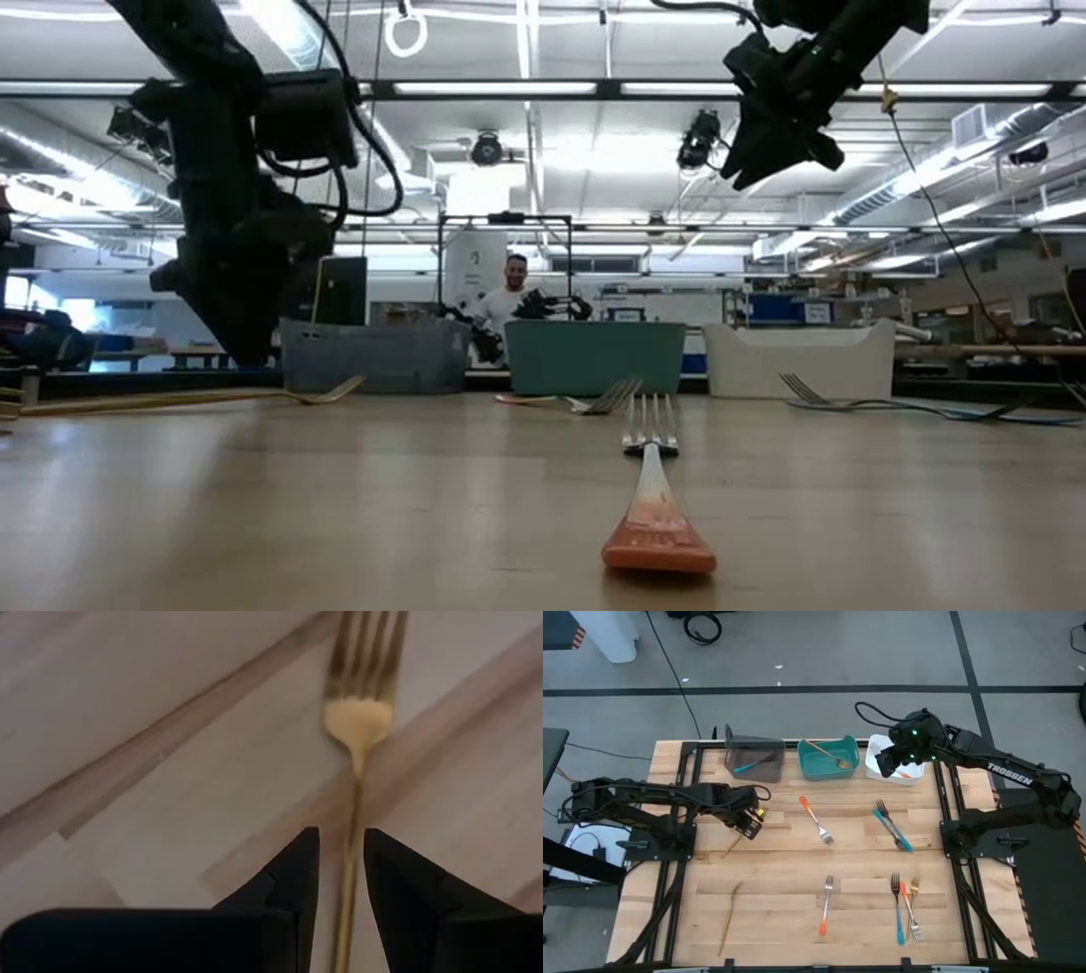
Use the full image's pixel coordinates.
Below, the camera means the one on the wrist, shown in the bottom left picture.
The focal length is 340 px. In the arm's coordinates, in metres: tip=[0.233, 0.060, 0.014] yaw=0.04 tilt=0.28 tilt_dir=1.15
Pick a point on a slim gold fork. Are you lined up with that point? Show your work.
Slim gold fork: at (358, 719)
Where the gripper would land: (331, 827)
Error right in the image ≈ 0.009 m
Error up in the image ≈ 0.042 m
Image right, in the arm's axes = (cos(yaw), sin(yaw)) = (cos(0.04), sin(0.04)) = (0.999, 0.040)
Image up, in the arm's axes = (-sin(yaw), cos(yaw)) = (-0.040, 0.999)
Move = error right × image right + error up × image up = 0.009 × (0.999, 0.040) + 0.042 × (-0.040, 0.999) = (0.007, 0.042) m
Goal = tip + move = (0.233, 0.060) + (0.007, 0.042) = (0.240, 0.102) m
Distance to move = √(0.007² + 0.042²) = 0.043 m
Lined up (within 0.02 m)? 0.043 ≥ 0.02, so no
